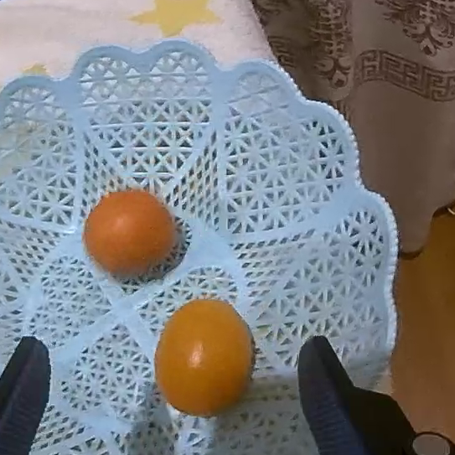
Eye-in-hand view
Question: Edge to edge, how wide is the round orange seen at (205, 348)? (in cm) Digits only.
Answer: 3.6

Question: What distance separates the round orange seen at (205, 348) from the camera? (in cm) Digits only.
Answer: 17.5

